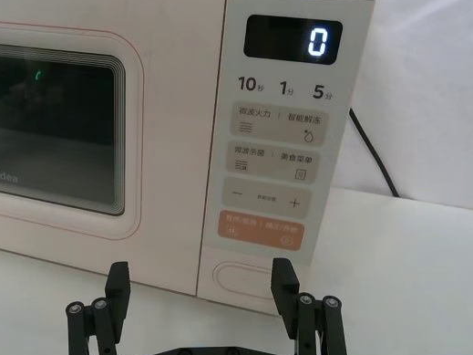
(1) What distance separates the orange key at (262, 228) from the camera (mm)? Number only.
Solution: 257
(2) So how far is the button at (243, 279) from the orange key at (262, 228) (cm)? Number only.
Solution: 4.9
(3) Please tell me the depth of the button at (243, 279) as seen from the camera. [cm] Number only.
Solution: 27.7
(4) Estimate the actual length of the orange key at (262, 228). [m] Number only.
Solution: 0.059
